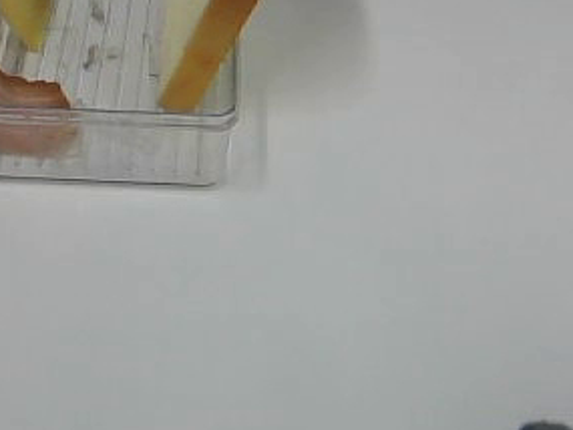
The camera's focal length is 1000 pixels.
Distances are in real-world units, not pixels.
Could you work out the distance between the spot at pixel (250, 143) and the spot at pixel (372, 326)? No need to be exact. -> My estimate is 12 centimeters.
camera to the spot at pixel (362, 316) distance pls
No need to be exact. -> Depth: 43 centimeters.
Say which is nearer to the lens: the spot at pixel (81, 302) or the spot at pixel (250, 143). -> The nearer one is the spot at pixel (81, 302).
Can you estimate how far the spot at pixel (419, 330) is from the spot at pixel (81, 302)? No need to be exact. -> The distance is about 14 centimeters.
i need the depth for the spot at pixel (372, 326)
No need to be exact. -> Around 43 centimeters.
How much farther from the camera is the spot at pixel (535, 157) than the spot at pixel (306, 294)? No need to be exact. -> 7 centimeters.
